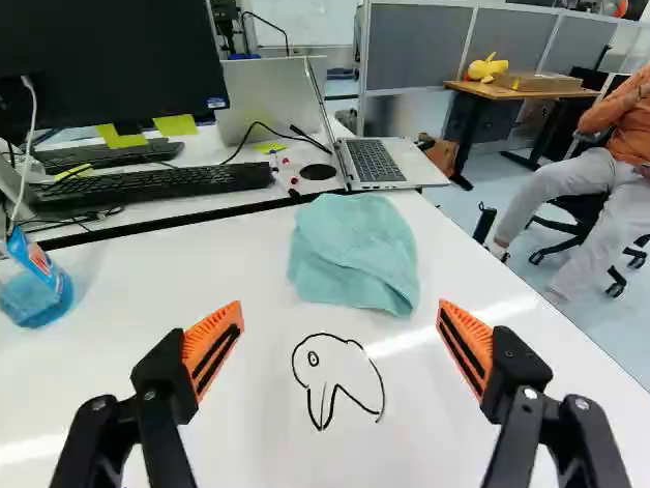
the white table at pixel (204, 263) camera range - 15.3 inches
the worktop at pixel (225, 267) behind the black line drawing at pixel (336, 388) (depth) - 5.4 inches
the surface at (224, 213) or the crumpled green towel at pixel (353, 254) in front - the crumpled green towel at pixel (353, 254)
